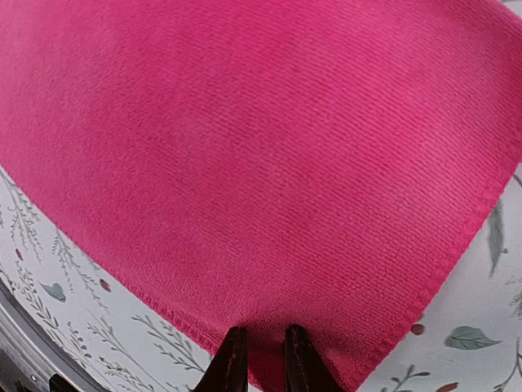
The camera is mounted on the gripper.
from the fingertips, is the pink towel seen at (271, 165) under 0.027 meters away no
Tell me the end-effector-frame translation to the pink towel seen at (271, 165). right: 0.001 meters / up: 0.060 meters / forward: 0.015 meters
